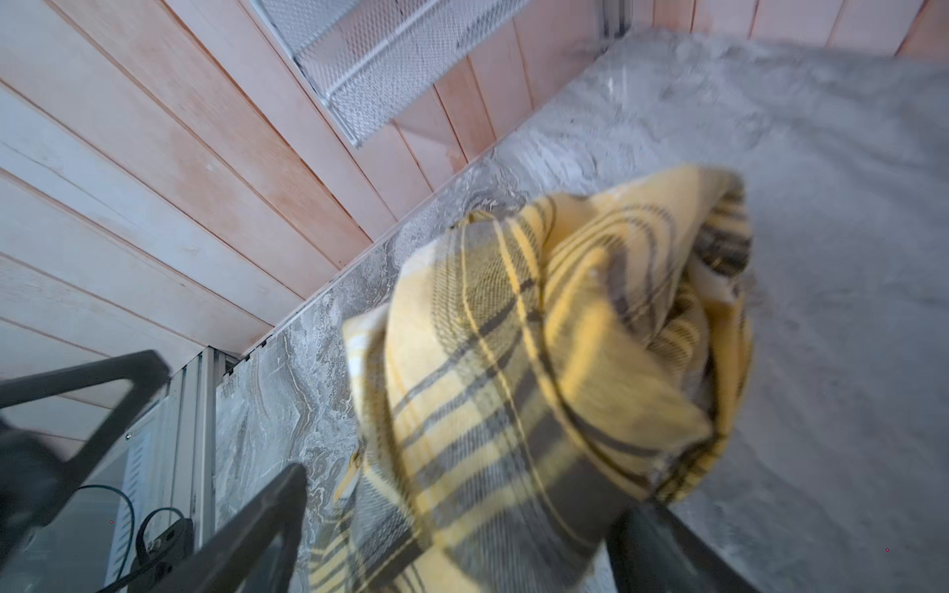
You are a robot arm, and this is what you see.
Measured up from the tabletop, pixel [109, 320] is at 10.7 cm.
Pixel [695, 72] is 0.0 cm above the tabletop.
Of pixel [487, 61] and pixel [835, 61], pixel [487, 61] is higher.
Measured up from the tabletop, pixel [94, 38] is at 27.5 cm.
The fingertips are 15.8 cm off the tabletop.
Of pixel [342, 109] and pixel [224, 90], pixel [342, 109] is lower.
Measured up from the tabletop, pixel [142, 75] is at 24.1 cm.
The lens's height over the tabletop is 25.4 cm.
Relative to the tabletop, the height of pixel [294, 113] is 14.5 cm.
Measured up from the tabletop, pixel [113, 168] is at 20.7 cm.
